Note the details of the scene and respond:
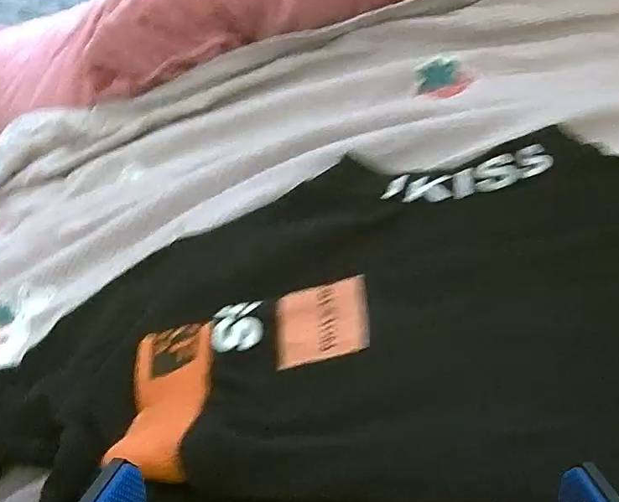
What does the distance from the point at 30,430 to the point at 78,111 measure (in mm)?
501

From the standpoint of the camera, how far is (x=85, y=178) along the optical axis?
0.535 meters

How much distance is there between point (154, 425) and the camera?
22.6 cm

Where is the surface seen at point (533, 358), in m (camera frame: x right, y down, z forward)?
(0.088, 0.041, 0.186)

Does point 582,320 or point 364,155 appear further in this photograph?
point 364,155

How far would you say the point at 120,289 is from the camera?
339 millimetres

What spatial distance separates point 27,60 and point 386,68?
1.971ft

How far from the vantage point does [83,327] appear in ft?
1.064

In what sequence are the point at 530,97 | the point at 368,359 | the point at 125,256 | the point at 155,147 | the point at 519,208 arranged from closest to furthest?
the point at 368,359
the point at 519,208
the point at 530,97
the point at 125,256
the point at 155,147

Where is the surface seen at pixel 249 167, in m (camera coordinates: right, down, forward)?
(-0.045, -0.064, 0.385)

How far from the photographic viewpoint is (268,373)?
0.766ft

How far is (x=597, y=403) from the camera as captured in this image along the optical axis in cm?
15.8

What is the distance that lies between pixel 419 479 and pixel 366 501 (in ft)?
0.066

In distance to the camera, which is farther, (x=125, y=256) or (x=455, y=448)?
(x=125, y=256)

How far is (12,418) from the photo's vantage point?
24.9 cm

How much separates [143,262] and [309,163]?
135 mm

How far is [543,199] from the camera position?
24.8 cm
